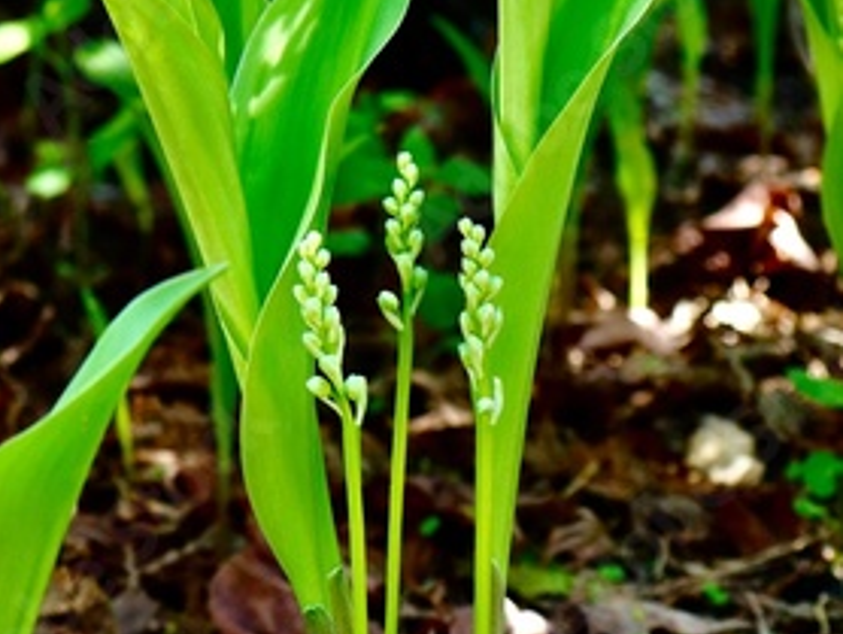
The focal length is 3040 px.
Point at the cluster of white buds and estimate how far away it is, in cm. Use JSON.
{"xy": [480, 317], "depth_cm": 49.1}
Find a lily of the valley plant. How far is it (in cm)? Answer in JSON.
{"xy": [277, 195], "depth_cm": 53.0}
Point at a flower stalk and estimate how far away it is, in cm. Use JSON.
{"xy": [483, 620], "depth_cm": 52.1}
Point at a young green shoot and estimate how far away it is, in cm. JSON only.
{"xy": [401, 323], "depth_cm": 52.4}
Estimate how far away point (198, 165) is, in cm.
51.1
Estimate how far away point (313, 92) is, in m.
0.531
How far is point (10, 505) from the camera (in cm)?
47.3
